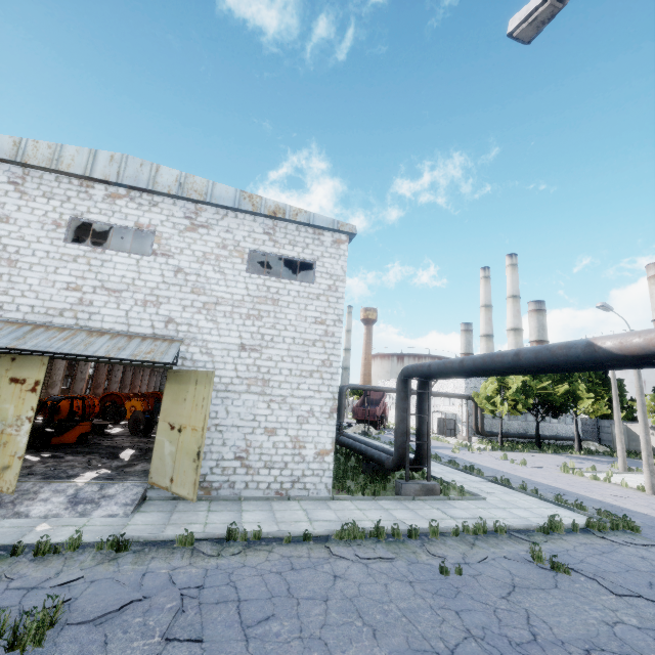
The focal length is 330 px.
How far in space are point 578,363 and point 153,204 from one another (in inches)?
579

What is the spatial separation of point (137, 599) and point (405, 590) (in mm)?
5013

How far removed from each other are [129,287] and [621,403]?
2463 inches

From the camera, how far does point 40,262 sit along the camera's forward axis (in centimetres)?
1146

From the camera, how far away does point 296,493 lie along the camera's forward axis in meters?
12.3

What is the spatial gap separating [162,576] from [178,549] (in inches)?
49.9

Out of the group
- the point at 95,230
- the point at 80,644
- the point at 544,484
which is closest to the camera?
the point at 80,644

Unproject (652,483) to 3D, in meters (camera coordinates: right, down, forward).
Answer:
(17.25, 8.29, 17.39)

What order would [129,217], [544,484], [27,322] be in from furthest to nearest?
[544,484], [129,217], [27,322]

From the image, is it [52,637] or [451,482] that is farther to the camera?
[451,482]

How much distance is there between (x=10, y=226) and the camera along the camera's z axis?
37.5 feet

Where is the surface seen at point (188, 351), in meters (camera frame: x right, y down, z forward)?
(-5.18, 0.90, 12.23)

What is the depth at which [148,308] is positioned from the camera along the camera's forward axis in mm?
12133

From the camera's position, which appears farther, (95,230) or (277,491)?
(95,230)

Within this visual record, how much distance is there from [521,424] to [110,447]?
44.6m

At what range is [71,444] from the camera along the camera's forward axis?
16516 mm

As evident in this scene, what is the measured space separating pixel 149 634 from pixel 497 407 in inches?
1474

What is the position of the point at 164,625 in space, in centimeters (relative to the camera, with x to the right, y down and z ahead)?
(-253, 463, 508)

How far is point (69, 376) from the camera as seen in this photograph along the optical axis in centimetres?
2902

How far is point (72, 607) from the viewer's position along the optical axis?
539 cm

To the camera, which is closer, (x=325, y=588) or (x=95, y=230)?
(x=325, y=588)

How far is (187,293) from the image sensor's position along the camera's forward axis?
12.6 meters

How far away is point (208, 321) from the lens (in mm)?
12609
